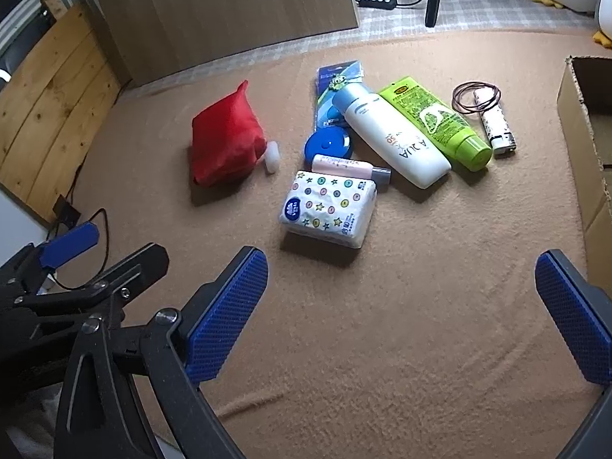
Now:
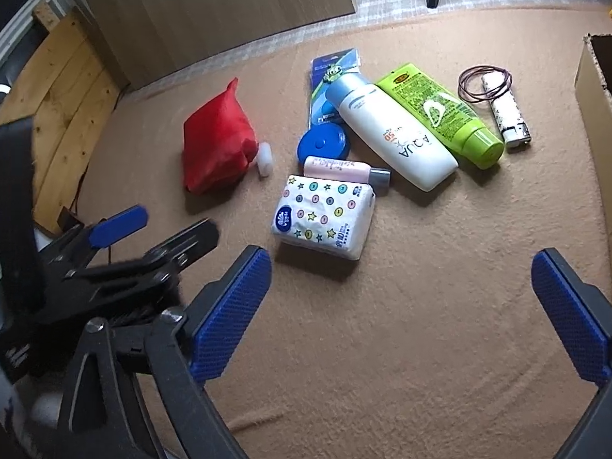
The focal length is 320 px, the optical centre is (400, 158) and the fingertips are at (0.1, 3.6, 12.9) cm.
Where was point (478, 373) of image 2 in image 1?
[468, 351]
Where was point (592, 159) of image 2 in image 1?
[570, 166]
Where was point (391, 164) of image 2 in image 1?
[391, 164]
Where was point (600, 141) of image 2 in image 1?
[577, 150]
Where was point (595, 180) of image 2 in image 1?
[572, 184]
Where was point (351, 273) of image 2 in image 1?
[353, 260]
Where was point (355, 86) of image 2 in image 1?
[359, 94]
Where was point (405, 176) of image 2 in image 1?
[404, 175]
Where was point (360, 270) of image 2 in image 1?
[361, 257]
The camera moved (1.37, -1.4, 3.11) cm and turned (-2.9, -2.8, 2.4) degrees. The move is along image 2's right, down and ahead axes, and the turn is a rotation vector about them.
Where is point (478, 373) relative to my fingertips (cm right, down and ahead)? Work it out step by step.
Match in image 1: (468, 351)
Lens distortion: too large to triangulate
Depth ≈ 17.3 cm
Right of the camera ≈ 5.2 cm
Down from the camera ≈ 14.3 cm
Offset = (right, down, depth) - fingertips = (5.2, 14.3, 17.3) - (0.1, 3.6, 12.9) = (5.1, 10.7, 4.4) cm
Would closing now pinch that exact spot? no
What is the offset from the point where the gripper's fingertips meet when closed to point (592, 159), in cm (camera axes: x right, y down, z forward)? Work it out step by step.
Match in image 1: (570, 166)
Lens distortion: significant, but it mostly cancels in the depth
Without the rotation = (570, 166) rotated by (2.9, 2.8, -2.4) degrees = (591, 142)
Shift in y = 142 - 159 = -17 px
Pixels from centre = 142 - 158 = -16 px
Depth = (focal length · move down - pixels from centre · move ahead) / shift = (320 · (-1.4) - (-16) · 3.11) / (-17) = (-448 - (-49.76)) / (-17) = -398.24 / (-17) = 23.4 cm
Right of the camera ≈ 16.2 cm
Down from the camera ≈ 0.1 cm
Offset = (right, down, depth) - fingertips = (16.2, 0.1, 23.4) - (0.1, 3.6, 12.9) = (16.1, -3.5, 10.5) cm
Would closing now pinch that exact spot? no
